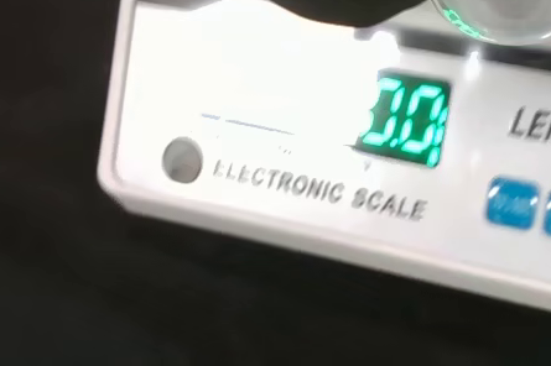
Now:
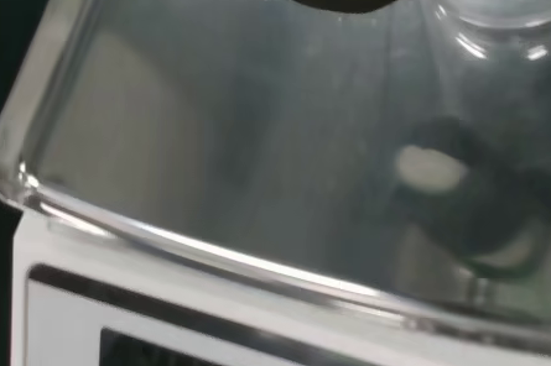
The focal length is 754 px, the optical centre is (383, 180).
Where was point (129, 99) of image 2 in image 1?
out of view
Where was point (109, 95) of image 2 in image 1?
out of view
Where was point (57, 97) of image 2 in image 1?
out of view
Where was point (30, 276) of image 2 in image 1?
out of view
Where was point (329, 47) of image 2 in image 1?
out of view
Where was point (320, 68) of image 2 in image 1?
out of view
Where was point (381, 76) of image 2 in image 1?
out of view
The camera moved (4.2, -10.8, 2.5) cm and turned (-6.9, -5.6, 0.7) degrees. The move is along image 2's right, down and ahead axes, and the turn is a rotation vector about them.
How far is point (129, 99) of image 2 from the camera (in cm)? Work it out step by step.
Match in image 1: out of view, so can't triangulate
Depth: about 18.9 cm
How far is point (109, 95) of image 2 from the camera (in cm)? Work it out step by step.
Match in image 1: out of view, so can't triangulate
Depth: about 19.0 cm
